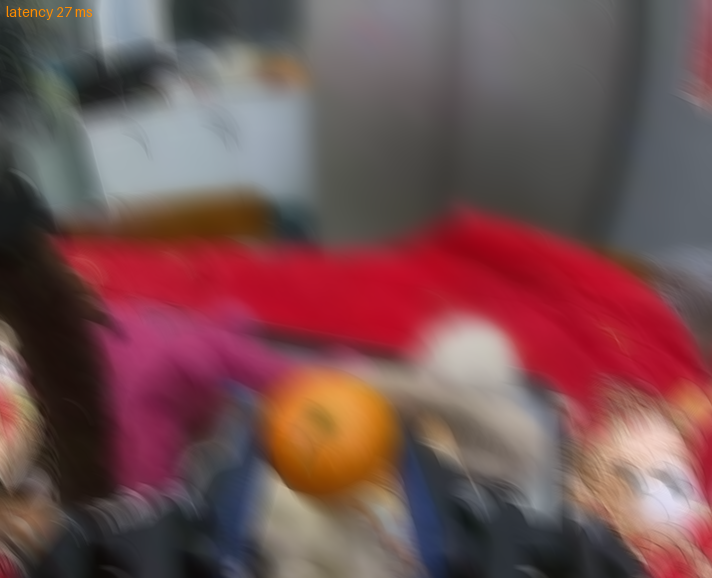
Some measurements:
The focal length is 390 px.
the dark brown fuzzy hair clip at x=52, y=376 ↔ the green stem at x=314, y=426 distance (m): 0.09
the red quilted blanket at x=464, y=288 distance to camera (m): 0.35
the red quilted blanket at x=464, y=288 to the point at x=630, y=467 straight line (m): 0.21
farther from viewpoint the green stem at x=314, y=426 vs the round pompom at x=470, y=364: round pompom
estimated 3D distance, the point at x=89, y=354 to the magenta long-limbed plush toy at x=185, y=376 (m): 0.06
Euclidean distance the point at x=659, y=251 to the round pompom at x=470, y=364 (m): 0.92
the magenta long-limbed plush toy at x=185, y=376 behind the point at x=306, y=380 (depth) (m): 0.06
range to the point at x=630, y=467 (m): 0.19
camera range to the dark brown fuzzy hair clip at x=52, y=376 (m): 0.10
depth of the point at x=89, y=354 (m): 0.11
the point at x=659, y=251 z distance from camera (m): 0.75
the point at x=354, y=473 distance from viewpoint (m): 0.09
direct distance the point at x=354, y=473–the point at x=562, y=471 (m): 0.15
